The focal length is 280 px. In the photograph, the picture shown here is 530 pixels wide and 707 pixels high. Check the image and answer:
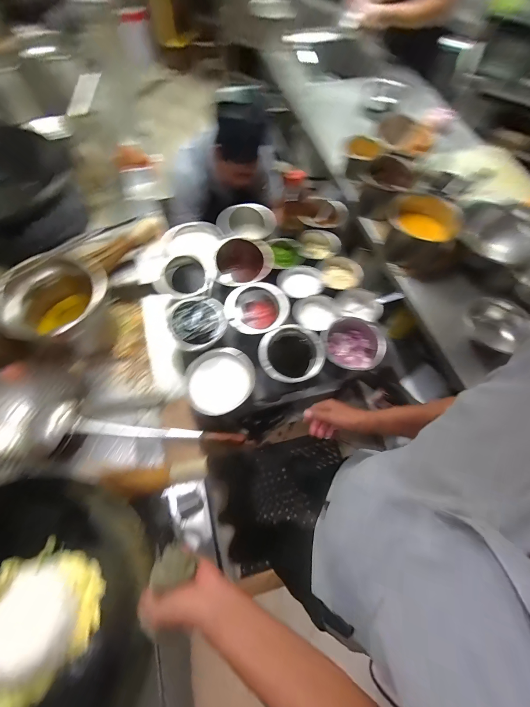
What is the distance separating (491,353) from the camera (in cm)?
70.2

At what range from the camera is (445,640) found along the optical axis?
19.8cm

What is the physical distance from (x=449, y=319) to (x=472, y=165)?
663mm

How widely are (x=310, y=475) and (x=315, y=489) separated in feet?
0.208

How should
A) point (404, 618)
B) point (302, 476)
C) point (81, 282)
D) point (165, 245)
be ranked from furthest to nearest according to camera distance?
1. point (302, 476)
2. point (165, 245)
3. point (81, 282)
4. point (404, 618)

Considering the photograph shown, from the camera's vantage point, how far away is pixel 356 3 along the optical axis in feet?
4.152

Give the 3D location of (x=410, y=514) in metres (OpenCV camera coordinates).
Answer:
(0.139, 0.153, 0.271)

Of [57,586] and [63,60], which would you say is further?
[63,60]

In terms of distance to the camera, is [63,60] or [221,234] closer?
[221,234]

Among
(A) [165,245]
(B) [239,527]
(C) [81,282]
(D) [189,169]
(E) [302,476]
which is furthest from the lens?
(E) [302,476]

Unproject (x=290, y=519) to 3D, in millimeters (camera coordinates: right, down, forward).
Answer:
(117, 758, 1299)

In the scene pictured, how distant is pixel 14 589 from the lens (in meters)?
0.506

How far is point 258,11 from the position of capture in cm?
140.7

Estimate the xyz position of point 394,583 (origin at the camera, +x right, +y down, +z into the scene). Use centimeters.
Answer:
(11.9, 21.1, 26.1)

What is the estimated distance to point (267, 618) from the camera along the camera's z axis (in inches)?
14.84

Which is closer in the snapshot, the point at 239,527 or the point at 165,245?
the point at 165,245

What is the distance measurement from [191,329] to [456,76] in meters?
2.318

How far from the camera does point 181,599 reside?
0.378 metres

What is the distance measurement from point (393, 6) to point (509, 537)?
6.928 feet

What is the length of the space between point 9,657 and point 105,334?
64.9cm

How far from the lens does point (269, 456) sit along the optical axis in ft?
4.664

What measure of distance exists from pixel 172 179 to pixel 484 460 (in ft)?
4.448

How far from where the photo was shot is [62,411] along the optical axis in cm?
66.5
